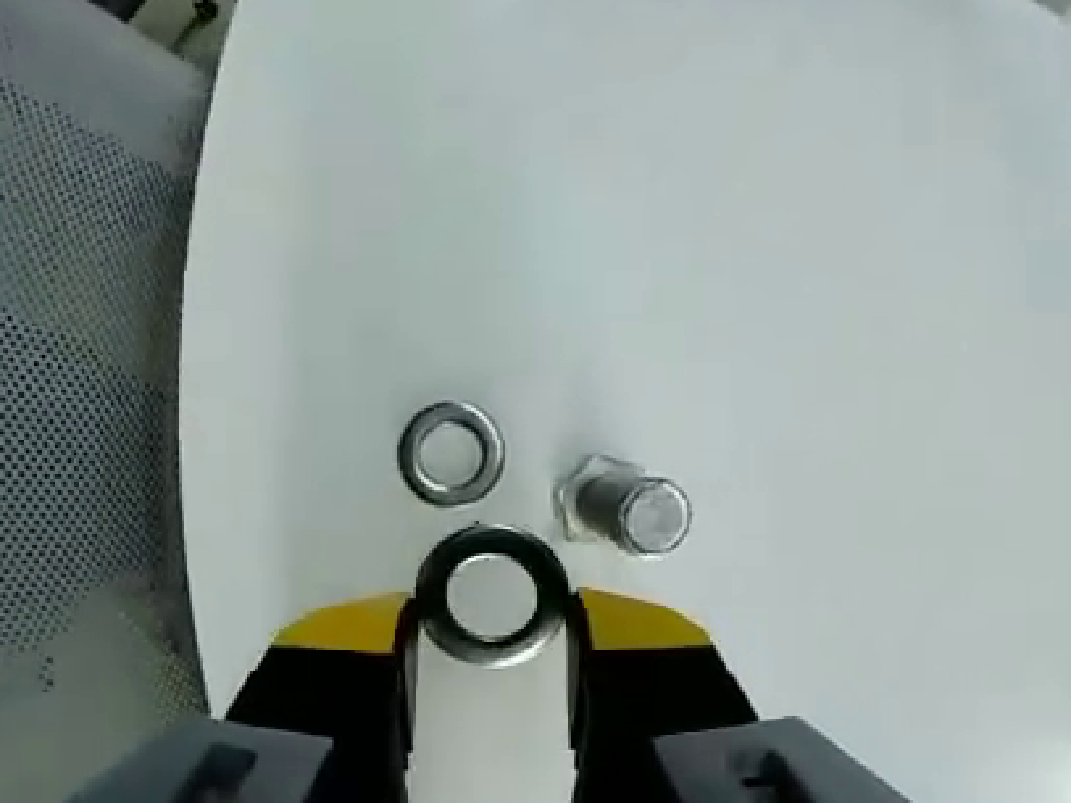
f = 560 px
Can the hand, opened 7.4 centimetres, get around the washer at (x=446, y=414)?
Yes
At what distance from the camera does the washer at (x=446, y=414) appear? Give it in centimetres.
19.1 centimetres
